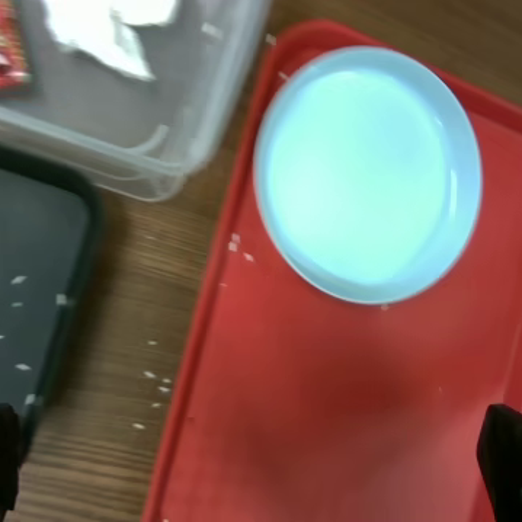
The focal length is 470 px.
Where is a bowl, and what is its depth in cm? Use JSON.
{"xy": [367, 178], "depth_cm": 36.0}
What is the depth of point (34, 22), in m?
0.29
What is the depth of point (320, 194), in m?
0.35
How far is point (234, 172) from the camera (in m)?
0.32
